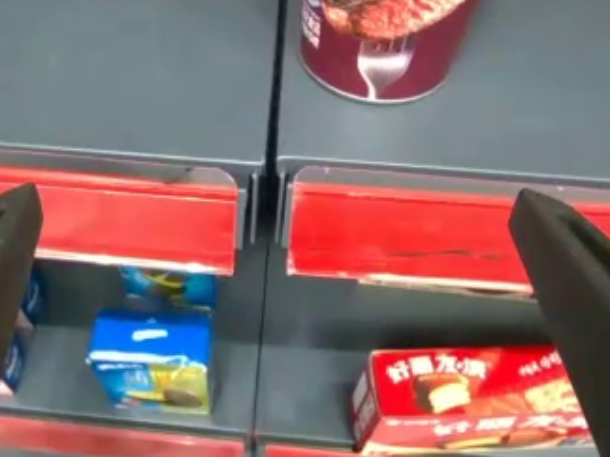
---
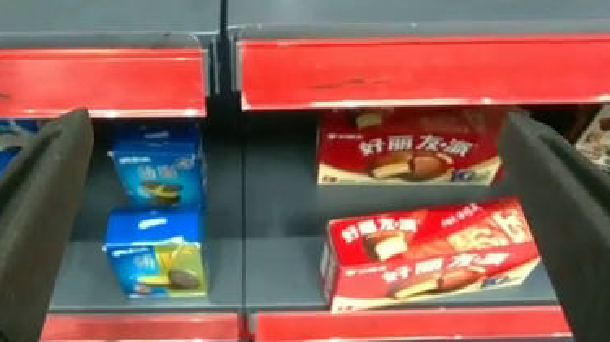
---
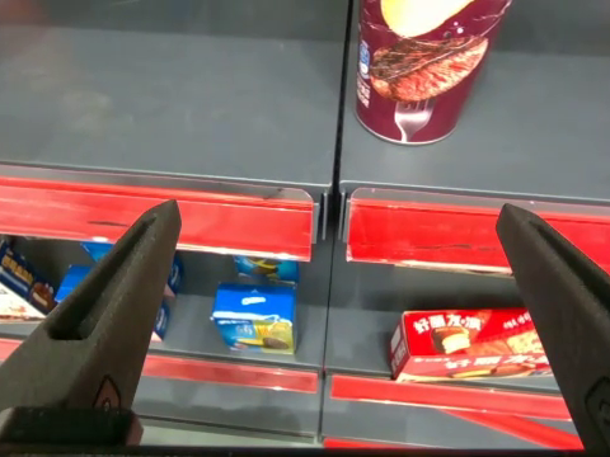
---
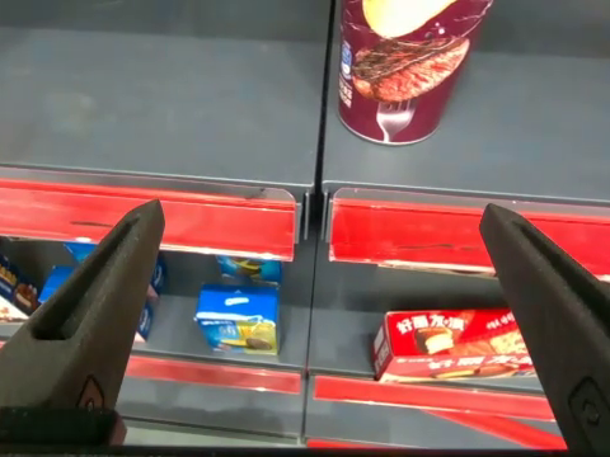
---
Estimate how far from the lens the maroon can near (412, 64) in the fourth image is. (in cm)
20.5
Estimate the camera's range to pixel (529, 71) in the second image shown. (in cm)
30.3
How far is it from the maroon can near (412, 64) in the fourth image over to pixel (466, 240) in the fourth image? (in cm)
10.0
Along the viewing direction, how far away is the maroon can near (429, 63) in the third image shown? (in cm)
20.2
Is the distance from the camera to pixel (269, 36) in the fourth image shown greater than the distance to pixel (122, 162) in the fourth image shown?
Yes
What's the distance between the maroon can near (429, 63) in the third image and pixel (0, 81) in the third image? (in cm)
29.2
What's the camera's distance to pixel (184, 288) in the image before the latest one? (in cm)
63.1
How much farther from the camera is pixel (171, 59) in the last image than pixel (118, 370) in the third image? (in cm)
21.2
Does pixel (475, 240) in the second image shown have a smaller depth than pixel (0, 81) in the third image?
No
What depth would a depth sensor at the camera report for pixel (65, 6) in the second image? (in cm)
29.4
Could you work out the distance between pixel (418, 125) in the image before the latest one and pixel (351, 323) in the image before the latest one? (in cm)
41.2
